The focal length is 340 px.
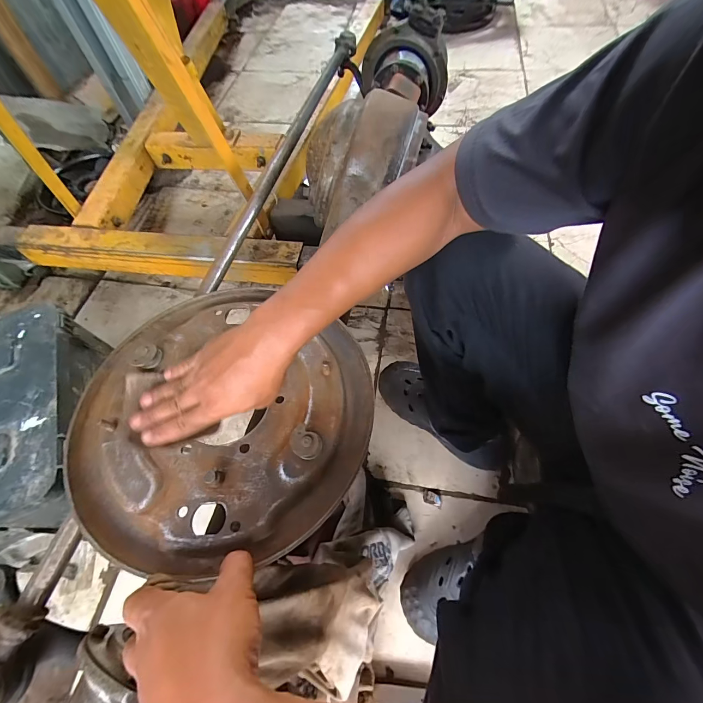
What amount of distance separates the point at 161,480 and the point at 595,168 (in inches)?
16.23

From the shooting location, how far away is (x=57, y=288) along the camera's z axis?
0.879 meters

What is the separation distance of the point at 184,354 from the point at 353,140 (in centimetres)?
35.9

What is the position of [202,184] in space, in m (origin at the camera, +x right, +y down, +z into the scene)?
(-0.480, -0.540, 1.064)

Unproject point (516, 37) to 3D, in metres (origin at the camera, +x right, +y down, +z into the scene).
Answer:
(0.520, -0.992, 1.026)

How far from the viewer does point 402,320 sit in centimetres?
79.3

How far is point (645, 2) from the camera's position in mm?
949

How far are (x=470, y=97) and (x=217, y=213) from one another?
848mm

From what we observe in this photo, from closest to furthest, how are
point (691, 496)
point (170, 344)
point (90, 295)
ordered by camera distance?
point (691, 496), point (170, 344), point (90, 295)

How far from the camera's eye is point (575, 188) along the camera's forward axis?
0.709 ft

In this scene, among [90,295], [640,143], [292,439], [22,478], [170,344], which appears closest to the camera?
[640,143]

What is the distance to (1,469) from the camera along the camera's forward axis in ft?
1.560

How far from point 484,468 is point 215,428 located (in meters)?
0.488

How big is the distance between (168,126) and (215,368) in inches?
39.16

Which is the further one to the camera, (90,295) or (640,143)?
(90,295)

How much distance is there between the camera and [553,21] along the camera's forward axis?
97.4 cm

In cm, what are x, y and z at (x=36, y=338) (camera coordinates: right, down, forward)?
(-53.4, -2.3, 57.1)

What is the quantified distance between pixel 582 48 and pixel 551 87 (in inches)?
46.94

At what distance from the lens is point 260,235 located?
0.767 meters

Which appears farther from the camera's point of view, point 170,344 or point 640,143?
point 170,344

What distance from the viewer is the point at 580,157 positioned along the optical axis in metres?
0.203

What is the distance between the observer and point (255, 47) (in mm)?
1388

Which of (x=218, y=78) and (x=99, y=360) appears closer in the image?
(x=99, y=360)
